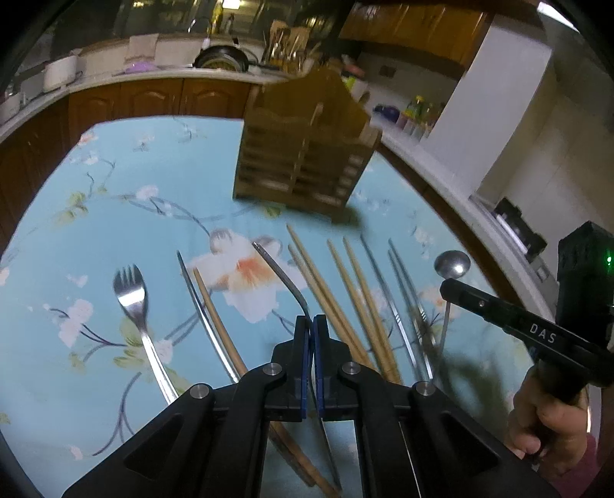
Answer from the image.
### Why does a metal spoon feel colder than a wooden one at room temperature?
Metal conducts heat away from your hand faster than wood does.

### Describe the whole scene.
A table with a floral cloth stands in a kitchen, with metal and wooden utensils spread across it and a slatted wooden holder at the far end. Counters and brown wooden cabinets surround it in the background. A black gripper extends from the bottom edge, and a hand holds a black handle on the right.

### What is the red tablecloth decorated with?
The tablecloth is actually light blue, and it is decorated with flowers and branches.

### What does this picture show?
A black gripper reaches over a kitchen table where a fork, chopsticks and other utensils lie near a wooden holder.

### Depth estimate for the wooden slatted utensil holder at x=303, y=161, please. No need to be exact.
around 249 mm

